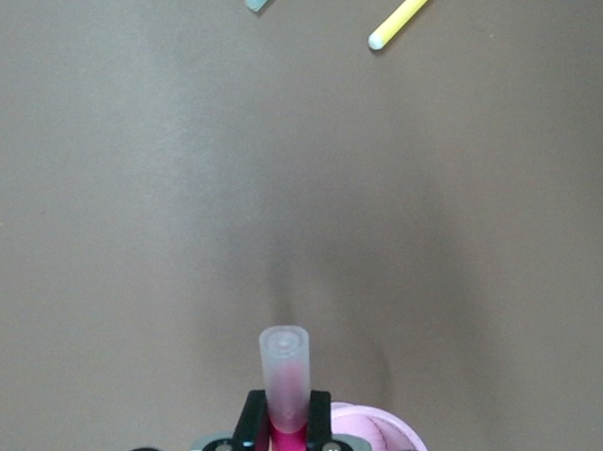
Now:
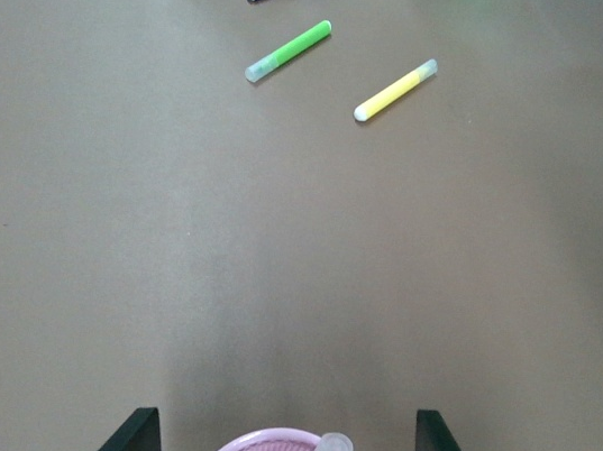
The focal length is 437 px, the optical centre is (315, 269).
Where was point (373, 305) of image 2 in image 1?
[403, 256]
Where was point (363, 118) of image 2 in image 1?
[378, 46]
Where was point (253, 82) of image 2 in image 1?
[255, 11]
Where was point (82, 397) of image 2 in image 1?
[157, 368]
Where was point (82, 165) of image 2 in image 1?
[98, 136]
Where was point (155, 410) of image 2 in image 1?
on the gripper
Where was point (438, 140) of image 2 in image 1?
[458, 64]
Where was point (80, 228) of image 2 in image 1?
[113, 206]
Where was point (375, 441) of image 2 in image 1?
[413, 379]
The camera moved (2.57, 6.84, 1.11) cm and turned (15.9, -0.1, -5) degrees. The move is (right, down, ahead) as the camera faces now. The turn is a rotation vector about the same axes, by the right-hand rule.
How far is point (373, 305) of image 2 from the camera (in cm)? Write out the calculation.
Same point in image 1: (403, 256)
Lens distortion: small
Corrected for the turn = (403, 256) rotated by (-15.9, 0.1, 5) degrees = (402, 388)
Disparity in y = 388 - 305 = 83 px
Pixels from centre = 388 - 269 = 119 px
Depth = (focal length * move down - pixels from centre * move ahead) / disparity = (437 * 6.84 - 119 * 1.11) / 83 = (2989.08 - 132.09) / 83 = 2856.99 / 83 = 34.4 cm
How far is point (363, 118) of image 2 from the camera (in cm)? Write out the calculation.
Same point in image 1: (378, 46)
Lens distortion: small
Corrected for the turn = (378, 46) rotated by (-15.9, 0.1, 5) degrees = (385, 188)
Disparity in y = 188 - 118 = 70 px
Pixels from centre = 188 - 269 = -81 px
Depth = (focal length * move down - pixels from centre * move ahead) / disparity = (437 * 6.84 - (-81) * 1.11) / 70 = (2989.08 - (-89.91)) / 70 = 3078.99 / 70 = 44.0 cm
